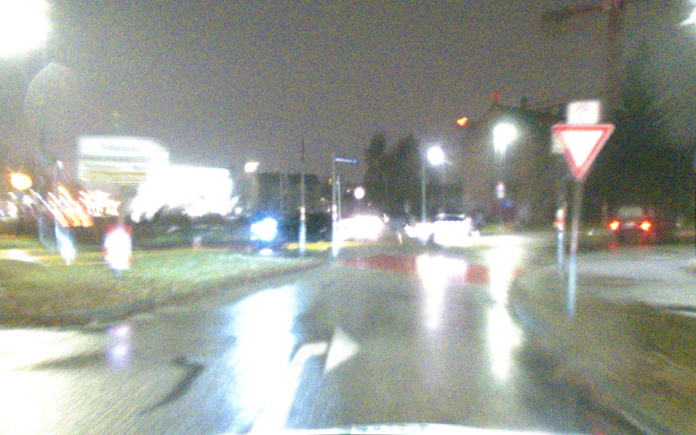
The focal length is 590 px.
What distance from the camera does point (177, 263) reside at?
16.1m

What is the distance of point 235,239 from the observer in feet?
106

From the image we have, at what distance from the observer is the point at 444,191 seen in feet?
97.7

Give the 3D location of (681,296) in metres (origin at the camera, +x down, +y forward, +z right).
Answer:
(1.42, 10.58, 5.93)

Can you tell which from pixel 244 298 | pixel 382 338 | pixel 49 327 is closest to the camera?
pixel 382 338

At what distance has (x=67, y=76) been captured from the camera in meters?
12.0

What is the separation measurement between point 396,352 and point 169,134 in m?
8.15

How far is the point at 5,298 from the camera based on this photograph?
991 centimetres

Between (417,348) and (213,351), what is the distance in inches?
93.6

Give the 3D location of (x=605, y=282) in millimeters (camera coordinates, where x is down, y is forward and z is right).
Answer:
(1443, 12847, 5530)

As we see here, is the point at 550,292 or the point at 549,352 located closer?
the point at 549,352

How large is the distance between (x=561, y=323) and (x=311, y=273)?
8374 mm

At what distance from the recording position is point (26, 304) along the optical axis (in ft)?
29.1

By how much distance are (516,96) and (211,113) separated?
6812mm

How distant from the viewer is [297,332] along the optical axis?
25.1ft

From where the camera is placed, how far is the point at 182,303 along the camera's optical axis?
10184 mm

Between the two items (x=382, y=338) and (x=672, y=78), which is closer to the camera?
(x=382, y=338)

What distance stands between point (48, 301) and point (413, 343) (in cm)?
592

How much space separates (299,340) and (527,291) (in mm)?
5729

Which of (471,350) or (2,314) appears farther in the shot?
(2,314)

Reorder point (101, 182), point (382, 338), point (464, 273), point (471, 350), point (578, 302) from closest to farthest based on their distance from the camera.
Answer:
1. point (471, 350)
2. point (382, 338)
3. point (578, 302)
4. point (101, 182)
5. point (464, 273)

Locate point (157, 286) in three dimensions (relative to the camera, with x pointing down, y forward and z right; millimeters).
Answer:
(1281, 10776, -3617)

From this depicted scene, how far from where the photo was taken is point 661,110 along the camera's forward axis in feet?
27.4
